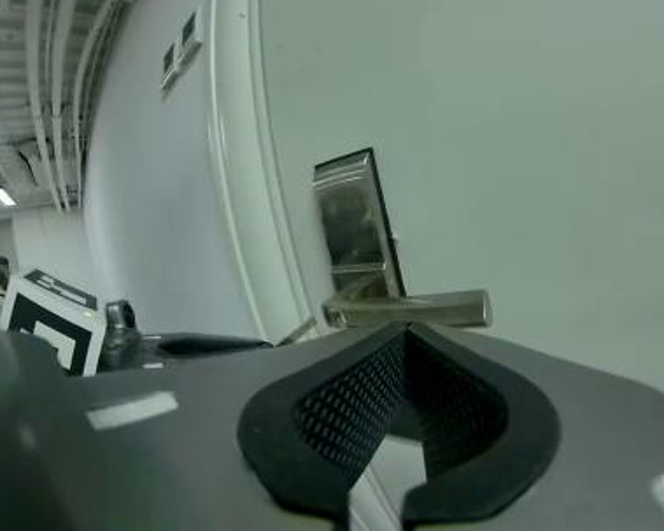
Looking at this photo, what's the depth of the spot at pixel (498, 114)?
It's about 0.133m away.
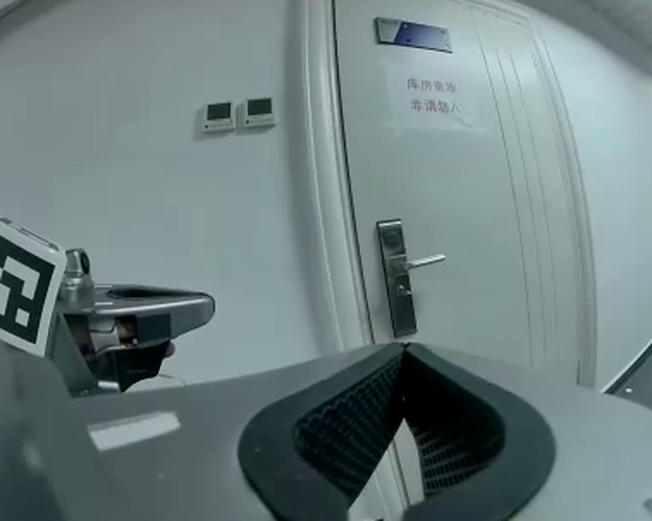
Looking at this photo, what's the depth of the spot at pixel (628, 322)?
It's about 0.749m away.
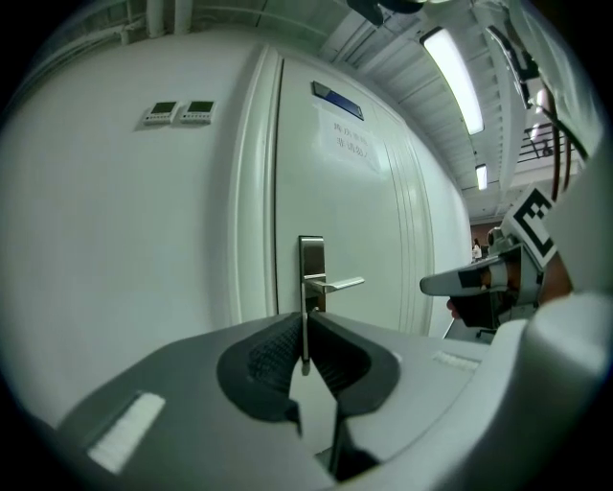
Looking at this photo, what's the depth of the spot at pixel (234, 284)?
It's about 0.262m away.
